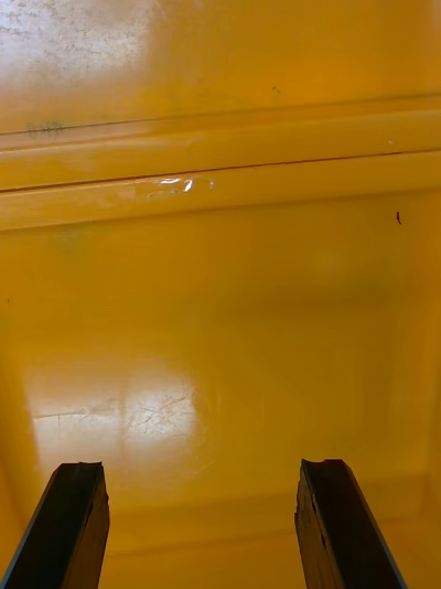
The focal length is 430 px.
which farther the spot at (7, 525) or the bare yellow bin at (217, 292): The spot at (7, 525).
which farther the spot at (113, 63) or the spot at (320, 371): The spot at (320, 371).
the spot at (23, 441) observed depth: 28.8 cm.
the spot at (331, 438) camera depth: 31.0 cm.
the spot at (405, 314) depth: 27.5 cm.
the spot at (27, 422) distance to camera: 28.2 cm.
